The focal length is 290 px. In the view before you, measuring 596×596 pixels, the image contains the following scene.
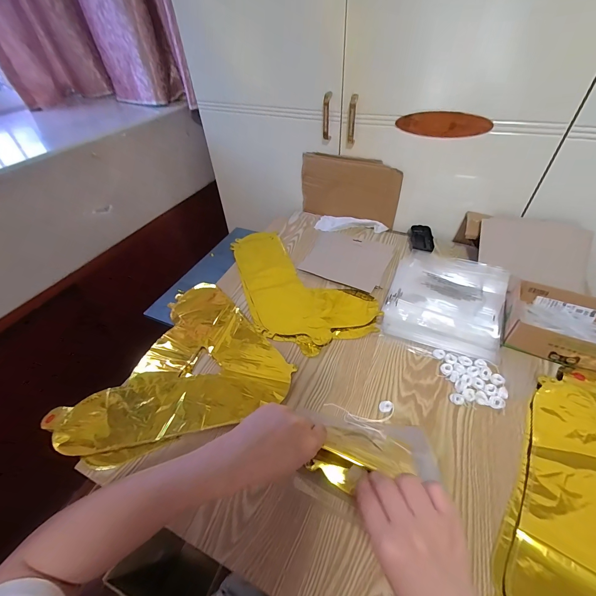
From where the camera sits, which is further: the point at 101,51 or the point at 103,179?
the point at 101,51

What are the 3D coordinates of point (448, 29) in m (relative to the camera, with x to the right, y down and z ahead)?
(0.294, -0.526, 0.576)

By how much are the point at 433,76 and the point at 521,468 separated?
74.4cm

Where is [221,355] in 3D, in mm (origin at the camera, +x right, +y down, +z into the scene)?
(-147, 110, 565)

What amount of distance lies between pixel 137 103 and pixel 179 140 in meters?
0.24

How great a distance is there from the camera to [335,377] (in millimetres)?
527

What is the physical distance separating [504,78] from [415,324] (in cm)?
51.5

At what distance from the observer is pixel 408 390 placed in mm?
504

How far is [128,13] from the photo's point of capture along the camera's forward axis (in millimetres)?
942

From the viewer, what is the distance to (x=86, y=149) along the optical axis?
0.78 m

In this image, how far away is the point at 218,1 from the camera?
2.822 ft

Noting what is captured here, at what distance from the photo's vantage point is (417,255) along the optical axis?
749 mm

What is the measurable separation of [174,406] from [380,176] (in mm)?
700

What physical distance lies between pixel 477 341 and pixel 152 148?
1091 mm

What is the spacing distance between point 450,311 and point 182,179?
1.00 m

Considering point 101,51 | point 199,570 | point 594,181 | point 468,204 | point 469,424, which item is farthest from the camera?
point 101,51

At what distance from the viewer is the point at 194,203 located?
114.6cm

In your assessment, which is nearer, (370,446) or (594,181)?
(370,446)

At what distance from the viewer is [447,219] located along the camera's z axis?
80.5 cm

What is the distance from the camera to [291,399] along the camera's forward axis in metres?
0.50

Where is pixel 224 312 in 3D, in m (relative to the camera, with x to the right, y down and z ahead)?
(-0.160, 0.032, 0.641)

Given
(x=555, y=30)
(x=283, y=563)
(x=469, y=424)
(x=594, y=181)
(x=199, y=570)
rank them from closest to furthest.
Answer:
(x=283, y=563), (x=469, y=424), (x=555, y=30), (x=594, y=181), (x=199, y=570)

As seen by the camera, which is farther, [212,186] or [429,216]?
[212,186]
